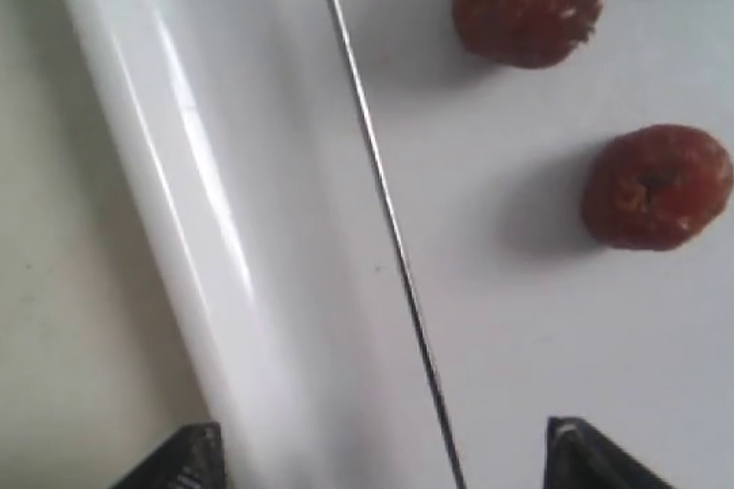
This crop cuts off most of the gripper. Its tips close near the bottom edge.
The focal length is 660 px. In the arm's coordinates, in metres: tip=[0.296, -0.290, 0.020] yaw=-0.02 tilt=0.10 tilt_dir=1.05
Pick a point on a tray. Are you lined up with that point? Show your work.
Tray: at (681, 350)
Going straight down, the gripper lands at: (376, 396)
Error right in the image ≈ 0.068 m
Error up in the image ≈ 0.010 m
Image right, in the arm's axes = (cos(yaw), sin(yaw)) = (cos(-0.02), sin(-0.02)) = (1.000, -0.020)
Image up, in the arm's axes = (-sin(yaw), cos(yaw)) = (0.020, 1.000)
Move = error right × image right + error up × image up = 0.068 × (1.000, -0.020) + 0.010 × (0.020, 1.000) = (0.068, 0.009) m
New position = tip + move = (0.296, -0.290) + (0.068, 0.009) = (0.364, -0.281) m
Length of the move = √(0.068² + 0.009²) = 0.069 m
Lined up (within 0.02 m)? 0.069 ≥ 0.02, so no
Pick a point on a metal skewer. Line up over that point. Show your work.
Metal skewer: at (366, 119)
Going straight down, the gripper lands at: (376, 396)
Error right in the image ≈ -0.002 m
Error up in the image ≈ 0.060 m
Image right, in the arm's axes = (cos(yaw), sin(yaw)) = (cos(-0.02), sin(-0.02)) = (1.000, -0.020)
Image up, in the arm's axes = (-sin(yaw), cos(yaw)) = (0.020, 1.000)
Move = error right × image right + error up × image up = -0.002 × (1.000, -0.020) + 0.060 × (0.020, 1.000) = (-0.001, 0.060) m
New position = tip + move = (0.296, -0.290) + (-0.001, 0.060) = (0.295, -0.230) m
Length of the move = √((-0.001)² + 0.060²) = 0.060 m
Lined up before the move (within 0.02 m)? 0.060 ≥ 0.02, so no
